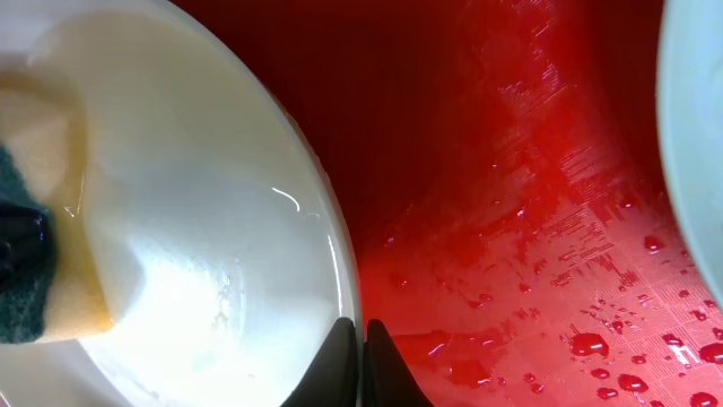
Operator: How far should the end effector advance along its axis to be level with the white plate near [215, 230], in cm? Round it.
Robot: 4
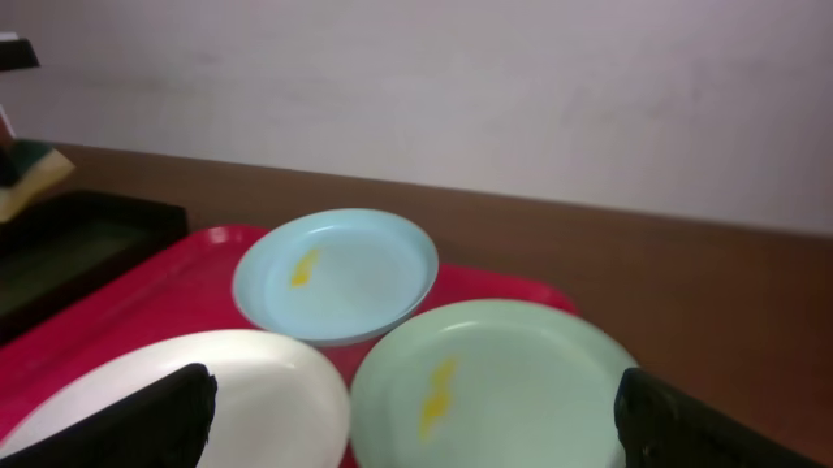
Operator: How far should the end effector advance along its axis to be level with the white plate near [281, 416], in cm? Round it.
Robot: 13
